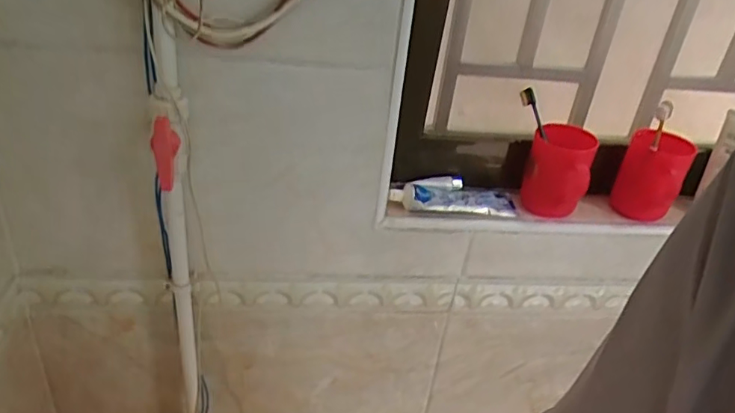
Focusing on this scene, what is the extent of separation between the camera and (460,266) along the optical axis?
80.9 centimetres

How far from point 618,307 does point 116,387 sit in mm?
784

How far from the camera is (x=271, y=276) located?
0.78 meters

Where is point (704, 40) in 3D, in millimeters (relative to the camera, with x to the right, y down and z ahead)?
(546, -269, 914)

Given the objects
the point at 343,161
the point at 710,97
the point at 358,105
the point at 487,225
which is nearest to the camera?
the point at 358,105

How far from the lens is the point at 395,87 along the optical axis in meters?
0.66

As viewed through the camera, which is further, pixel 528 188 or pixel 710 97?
pixel 710 97

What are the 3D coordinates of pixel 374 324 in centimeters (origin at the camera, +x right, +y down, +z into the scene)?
(1.1, 17.9, 84.9)

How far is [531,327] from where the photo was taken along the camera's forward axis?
34.88 inches

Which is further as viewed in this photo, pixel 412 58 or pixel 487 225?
pixel 487 225

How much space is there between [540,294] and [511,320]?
63 mm

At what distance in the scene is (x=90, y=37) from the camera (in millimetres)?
561

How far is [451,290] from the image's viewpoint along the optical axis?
82.9cm

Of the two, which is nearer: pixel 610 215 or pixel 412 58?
pixel 412 58

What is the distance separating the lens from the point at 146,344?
2.653 feet

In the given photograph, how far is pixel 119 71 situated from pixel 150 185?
5.69 inches

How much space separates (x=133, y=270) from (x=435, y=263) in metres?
0.41

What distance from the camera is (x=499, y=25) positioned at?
3.207ft

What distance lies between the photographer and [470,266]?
2.655 feet

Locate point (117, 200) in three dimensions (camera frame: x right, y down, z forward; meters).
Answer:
(-0.309, -0.008, 0.689)

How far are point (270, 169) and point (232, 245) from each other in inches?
4.62

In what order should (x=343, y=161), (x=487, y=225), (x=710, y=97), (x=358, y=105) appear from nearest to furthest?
(x=358, y=105), (x=343, y=161), (x=487, y=225), (x=710, y=97)

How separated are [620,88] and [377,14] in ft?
1.85
